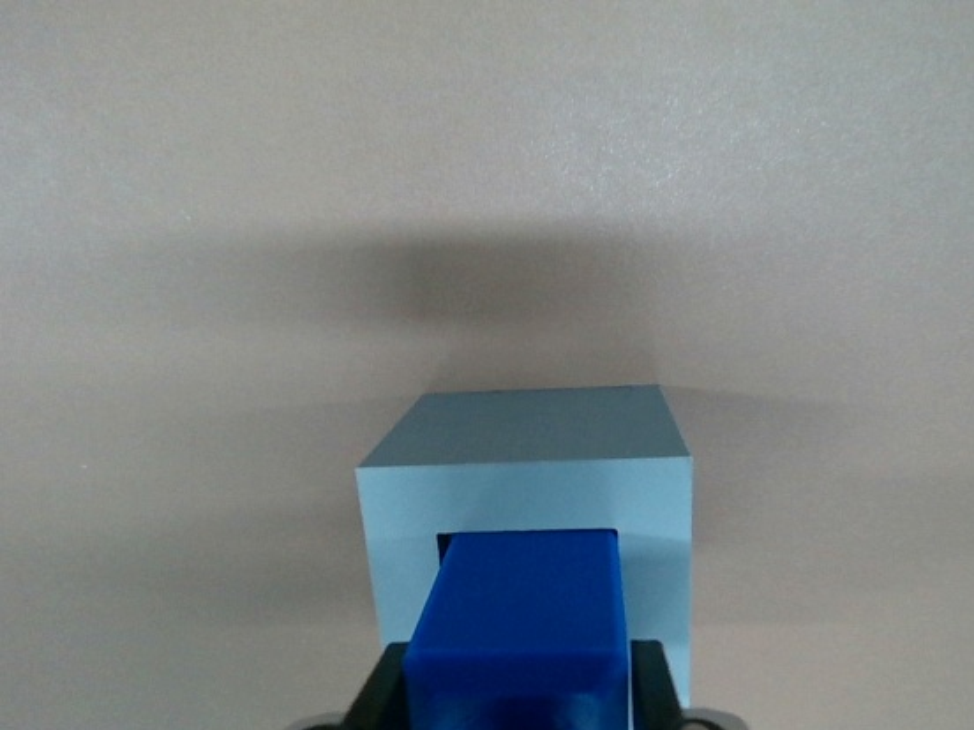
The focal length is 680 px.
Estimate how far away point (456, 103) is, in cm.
22.6
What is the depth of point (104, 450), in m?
0.264
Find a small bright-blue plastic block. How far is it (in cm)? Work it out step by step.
Location: (516, 662)
Edge pixels: (408, 688), (627, 688)
Size in pixels = 627 - 408 = 219 px
Actual size ≈ 4.3 cm
Distance from the camera = focal length * actual size / size in pixels = 680 * 4.3 / 219 = 13.4 cm
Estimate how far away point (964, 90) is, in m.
0.223
